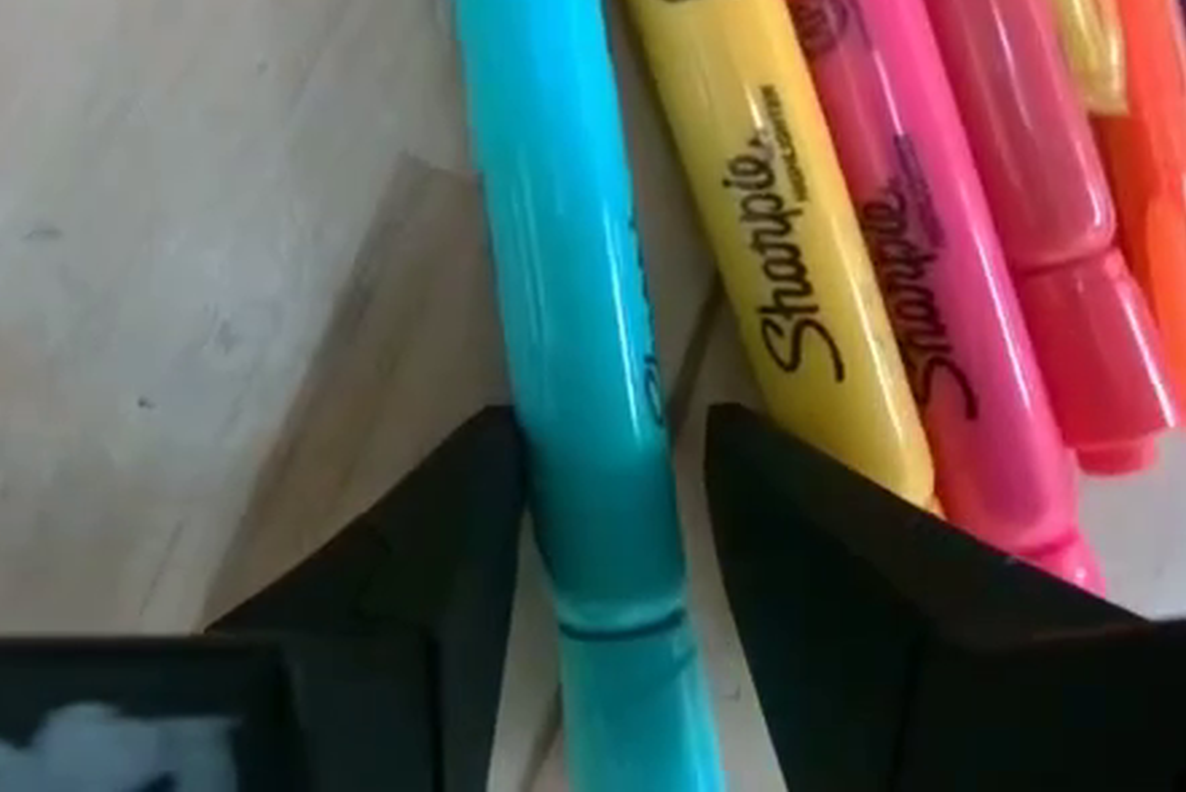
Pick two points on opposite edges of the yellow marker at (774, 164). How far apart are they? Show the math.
True size: about 1.5 cm
Edge pixels: (689, 193), (832, 145)
Size in pixels = sqrt((832 - 689)^2 + (193 - 145)^2) = 151 px
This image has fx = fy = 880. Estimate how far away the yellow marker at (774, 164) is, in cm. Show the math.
Distance = focal length * true size / size in pixels = 880 * 1.5 / 151 = 8.7 cm
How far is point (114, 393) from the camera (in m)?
0.091
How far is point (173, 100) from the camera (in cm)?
9.4
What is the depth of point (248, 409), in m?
0.093
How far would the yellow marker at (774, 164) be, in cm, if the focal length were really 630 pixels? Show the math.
Distance = focal length * true size / size in pixels = 630 * 1.5 / 151 = 6.3 cm
